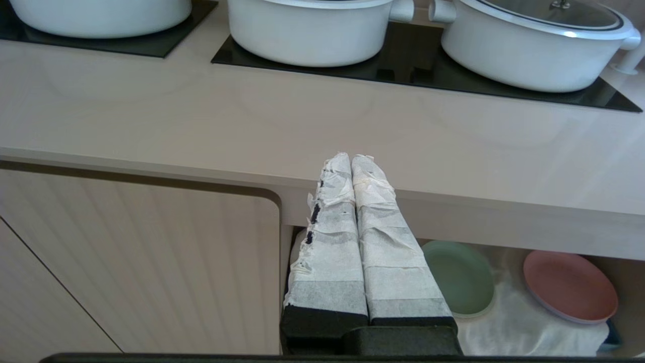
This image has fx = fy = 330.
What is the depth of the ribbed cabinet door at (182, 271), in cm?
55.9
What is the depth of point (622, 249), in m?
0.460
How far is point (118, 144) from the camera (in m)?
0.407
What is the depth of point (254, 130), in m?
0.449
